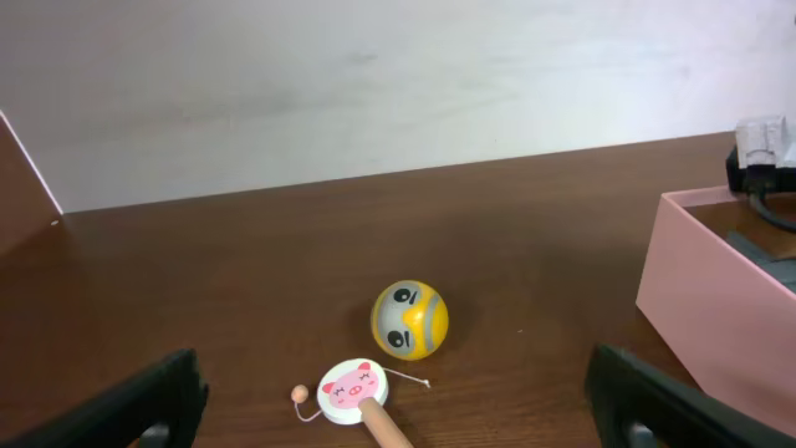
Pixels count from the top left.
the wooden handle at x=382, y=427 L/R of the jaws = left
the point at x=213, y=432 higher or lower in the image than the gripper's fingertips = lower
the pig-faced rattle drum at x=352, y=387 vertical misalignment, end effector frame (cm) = 15.4 down
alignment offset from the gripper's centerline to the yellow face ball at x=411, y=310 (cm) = 0.8 right, 10.5 down
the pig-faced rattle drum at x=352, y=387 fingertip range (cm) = 20.7
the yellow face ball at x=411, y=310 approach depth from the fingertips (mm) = 156
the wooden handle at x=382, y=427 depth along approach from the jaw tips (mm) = 100
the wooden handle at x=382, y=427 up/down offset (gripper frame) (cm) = 15.3 down
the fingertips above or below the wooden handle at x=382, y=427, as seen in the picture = above
